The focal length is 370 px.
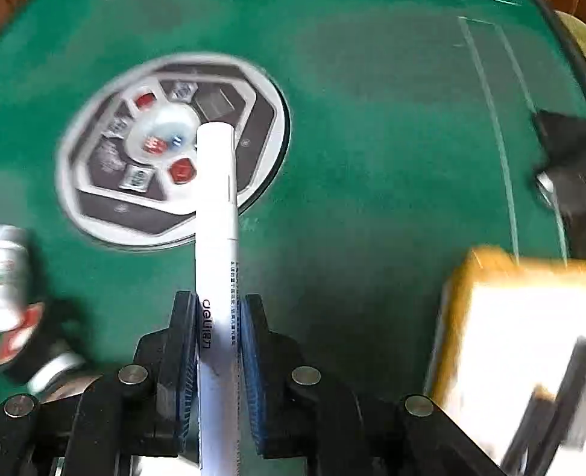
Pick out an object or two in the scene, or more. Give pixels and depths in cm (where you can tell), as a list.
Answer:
- white marker pen [216,244]: 11.6 cm
- yellow-rimmed box [546,378]

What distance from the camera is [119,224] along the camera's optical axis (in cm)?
23.7

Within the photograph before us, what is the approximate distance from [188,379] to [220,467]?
5.2 centimetres

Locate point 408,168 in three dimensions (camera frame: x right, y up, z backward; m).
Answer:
(0.080, 0.046, -0.245)

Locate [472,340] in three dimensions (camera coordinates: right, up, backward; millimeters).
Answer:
(84, -46, -153)

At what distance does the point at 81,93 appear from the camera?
0.979ft

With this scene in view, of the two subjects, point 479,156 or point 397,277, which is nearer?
point 397,277

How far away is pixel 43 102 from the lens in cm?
30.0

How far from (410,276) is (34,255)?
0.262 m

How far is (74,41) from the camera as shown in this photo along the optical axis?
1.122 feet

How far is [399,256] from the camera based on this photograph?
0.722 ft

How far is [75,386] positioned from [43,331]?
0.042m

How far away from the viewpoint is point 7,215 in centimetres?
24.6

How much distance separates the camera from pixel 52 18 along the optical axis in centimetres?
38.1

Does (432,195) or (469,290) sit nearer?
(469,290)

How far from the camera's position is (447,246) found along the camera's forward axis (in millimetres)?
221

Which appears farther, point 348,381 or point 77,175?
point 77,175

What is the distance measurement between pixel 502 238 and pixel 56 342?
28.5 cm
